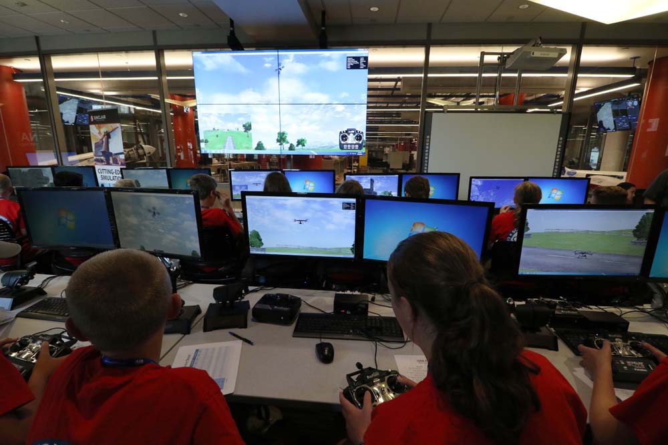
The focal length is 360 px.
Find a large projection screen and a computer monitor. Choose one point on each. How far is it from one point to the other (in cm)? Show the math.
Large projection screen: pixel (491, 144), depth ≈ 430.6 cm
Computer monitor: pixel (583, 239), depth ≈ 156.5 cm
Gap in the image plane ≈ 128.2 cm
Depth gap = 430.6 − 156.5 = 274.1 cm
Straight-line distance = √(gap in the image plane² + depth gap²) = √(128.2² + 274.1²) = 302.6 cm
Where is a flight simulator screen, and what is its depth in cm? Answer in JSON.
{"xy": [282, 101], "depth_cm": 423.9}
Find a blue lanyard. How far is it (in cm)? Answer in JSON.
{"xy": [125, 362], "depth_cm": 88.1}
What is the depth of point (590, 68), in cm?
435.1
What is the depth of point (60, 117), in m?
5.247
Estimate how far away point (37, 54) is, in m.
4.885
